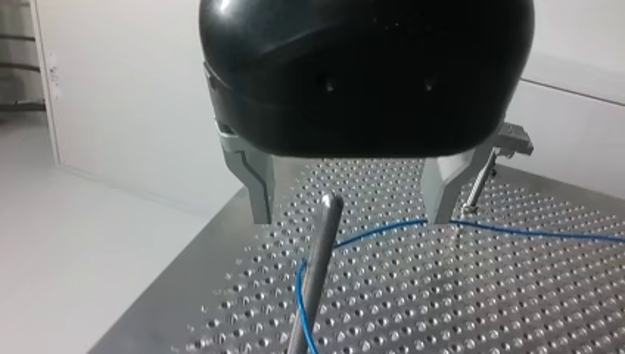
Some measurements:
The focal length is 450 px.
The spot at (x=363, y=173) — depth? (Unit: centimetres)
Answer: 57.3
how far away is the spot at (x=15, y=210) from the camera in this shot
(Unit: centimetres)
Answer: 140.1
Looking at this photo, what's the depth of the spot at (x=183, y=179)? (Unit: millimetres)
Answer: 1481
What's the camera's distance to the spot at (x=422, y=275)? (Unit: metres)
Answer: 0.424
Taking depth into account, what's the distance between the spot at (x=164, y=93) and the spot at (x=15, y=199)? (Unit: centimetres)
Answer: 60.8
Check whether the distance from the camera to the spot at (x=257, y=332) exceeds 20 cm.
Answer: Yes
